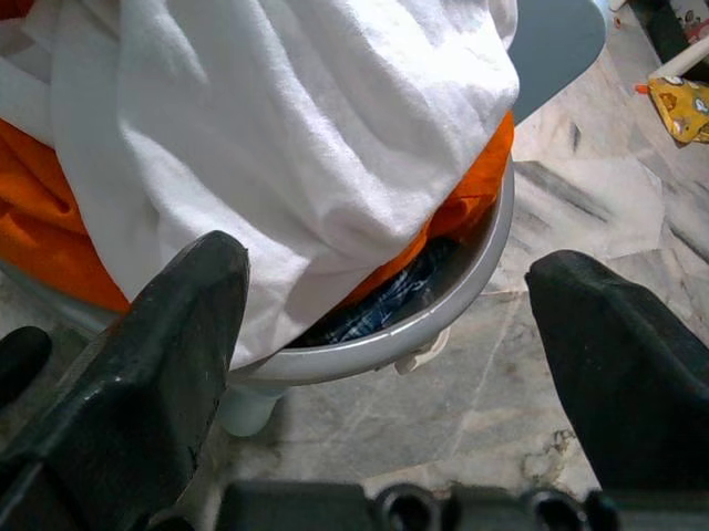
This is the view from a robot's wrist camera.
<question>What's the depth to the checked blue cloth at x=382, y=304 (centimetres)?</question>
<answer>25.3cm</answer>
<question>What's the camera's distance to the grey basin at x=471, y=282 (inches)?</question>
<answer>10.2in</answer>
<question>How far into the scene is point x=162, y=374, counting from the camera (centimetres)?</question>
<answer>6.2cm</answer>
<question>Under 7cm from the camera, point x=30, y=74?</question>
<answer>no</answer>
